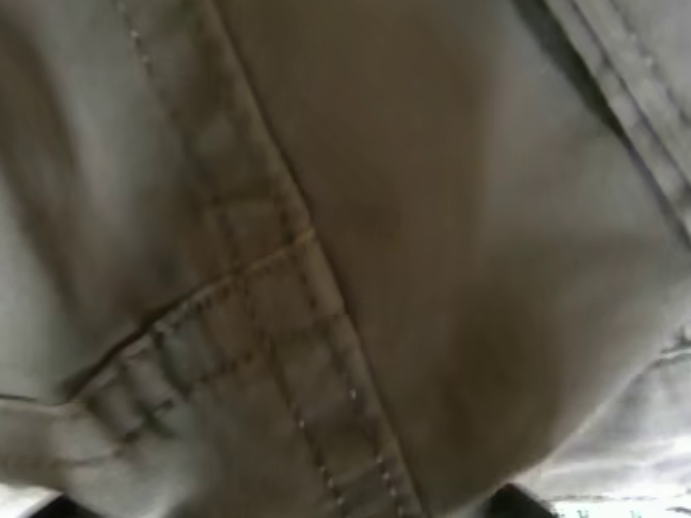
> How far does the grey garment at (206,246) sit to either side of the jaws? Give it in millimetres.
12 left
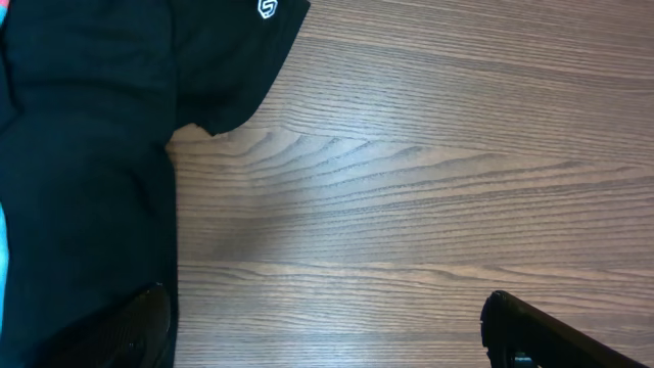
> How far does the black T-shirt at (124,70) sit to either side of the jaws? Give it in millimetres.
159 left
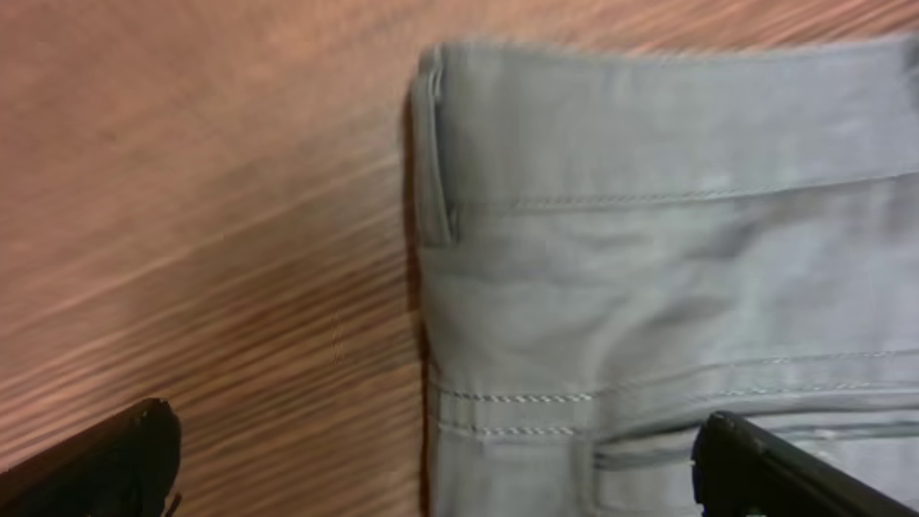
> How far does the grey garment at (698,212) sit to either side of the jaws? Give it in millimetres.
76 right
